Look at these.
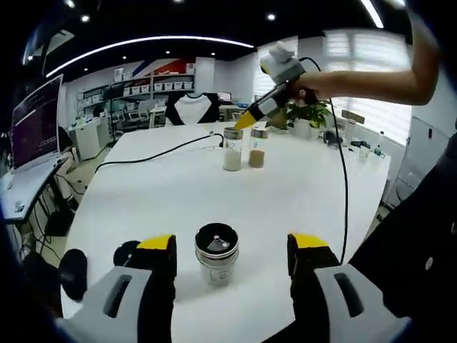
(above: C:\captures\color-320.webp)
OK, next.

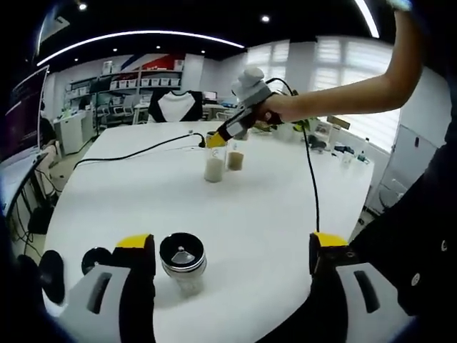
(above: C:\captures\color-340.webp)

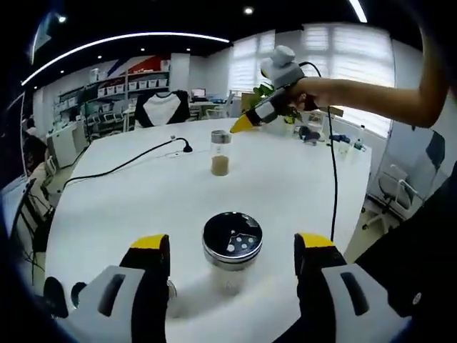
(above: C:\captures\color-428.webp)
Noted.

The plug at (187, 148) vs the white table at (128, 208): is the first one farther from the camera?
yes

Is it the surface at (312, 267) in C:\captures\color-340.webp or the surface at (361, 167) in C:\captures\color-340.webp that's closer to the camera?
the surface at (312, 267) in C:\captures\color-340.webp

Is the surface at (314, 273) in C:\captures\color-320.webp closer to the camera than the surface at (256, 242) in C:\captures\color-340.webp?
yes

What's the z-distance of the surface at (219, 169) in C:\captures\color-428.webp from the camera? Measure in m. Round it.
0.43 m

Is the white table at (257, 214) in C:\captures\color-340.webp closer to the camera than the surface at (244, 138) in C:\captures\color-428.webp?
yes

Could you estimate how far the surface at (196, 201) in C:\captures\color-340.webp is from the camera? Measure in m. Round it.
0.31 m

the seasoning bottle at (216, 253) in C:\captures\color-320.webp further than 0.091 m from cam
yes

